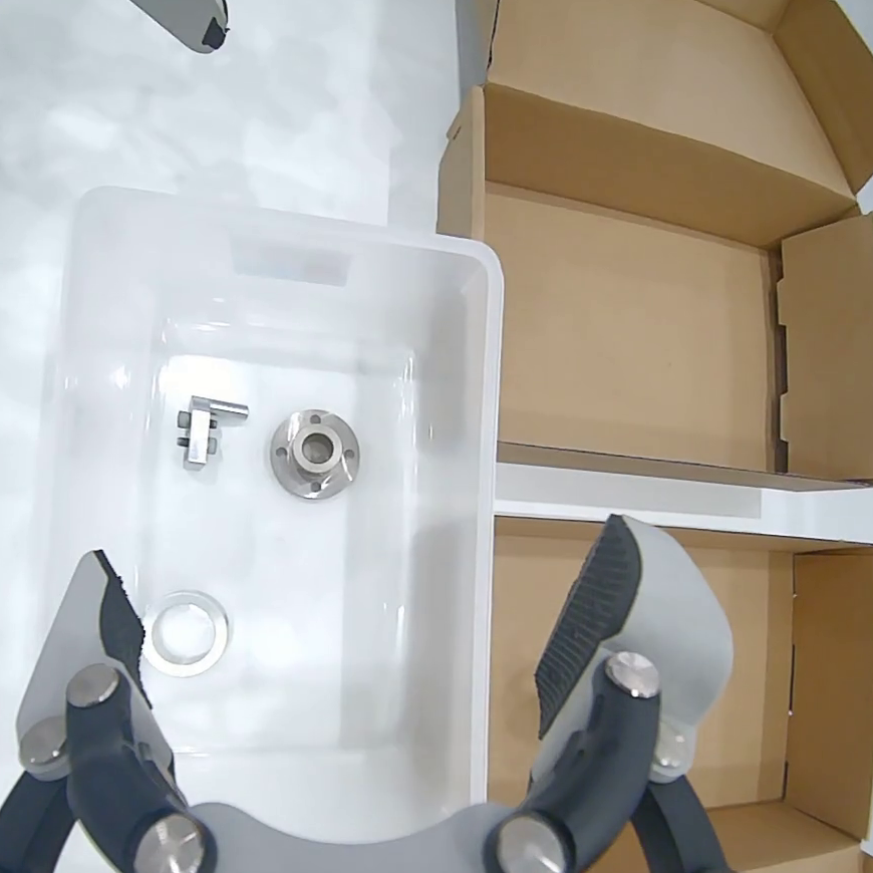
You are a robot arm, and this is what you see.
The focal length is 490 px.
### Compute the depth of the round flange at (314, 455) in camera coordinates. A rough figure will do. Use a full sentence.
The scene depth at the round flange at (314, 455) is 12 inches.

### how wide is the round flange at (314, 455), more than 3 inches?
No.

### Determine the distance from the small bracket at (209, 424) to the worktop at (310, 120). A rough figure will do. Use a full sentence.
The distance separating the small bracket at (209, 424) and the worktop at (310, 120) is roughly 9 inches.

